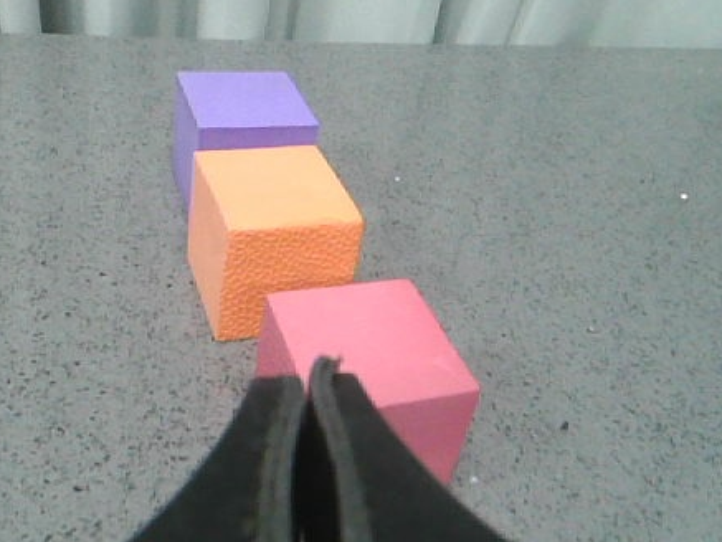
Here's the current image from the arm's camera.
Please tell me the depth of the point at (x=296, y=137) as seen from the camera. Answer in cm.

Looks like 39.5cm.

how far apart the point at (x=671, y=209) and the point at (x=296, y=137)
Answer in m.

0.247m

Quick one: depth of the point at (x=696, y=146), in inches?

It's roughly 23.0in from the lens.

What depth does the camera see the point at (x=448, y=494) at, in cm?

Close to 8.6cm.

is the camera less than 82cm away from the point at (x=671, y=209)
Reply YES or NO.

YES

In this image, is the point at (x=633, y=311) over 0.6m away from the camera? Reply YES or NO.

NO

